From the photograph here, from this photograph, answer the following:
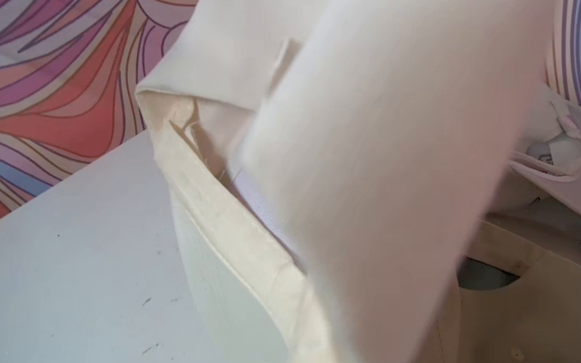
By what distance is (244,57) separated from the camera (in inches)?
6.72

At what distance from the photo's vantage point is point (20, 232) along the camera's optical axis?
55.9cm

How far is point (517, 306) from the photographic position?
267 mm

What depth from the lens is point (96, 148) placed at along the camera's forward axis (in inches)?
27.25

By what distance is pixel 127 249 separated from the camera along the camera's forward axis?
48.2cm

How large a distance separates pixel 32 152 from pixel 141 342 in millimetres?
427

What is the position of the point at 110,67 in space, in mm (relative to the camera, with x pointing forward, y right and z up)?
(652, -312, 186)

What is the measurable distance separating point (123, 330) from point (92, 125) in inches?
15.96

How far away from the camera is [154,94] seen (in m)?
0.195

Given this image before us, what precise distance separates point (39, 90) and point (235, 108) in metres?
0.578

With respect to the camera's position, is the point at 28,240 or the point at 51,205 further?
the point at 51,205

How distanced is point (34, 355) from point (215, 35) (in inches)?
16.46

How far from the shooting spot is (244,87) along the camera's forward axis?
0.559 feet

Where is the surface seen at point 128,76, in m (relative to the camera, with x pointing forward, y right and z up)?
(0.673, -0.292, 0.177)

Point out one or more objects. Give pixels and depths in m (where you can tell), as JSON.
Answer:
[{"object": "tan cap", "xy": [538, 338], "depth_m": 0.247}, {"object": "cream cloth", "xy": [373, 91]}]

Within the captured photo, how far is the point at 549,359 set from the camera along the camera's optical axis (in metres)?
0.239

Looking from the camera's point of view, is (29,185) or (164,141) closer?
(164,141)
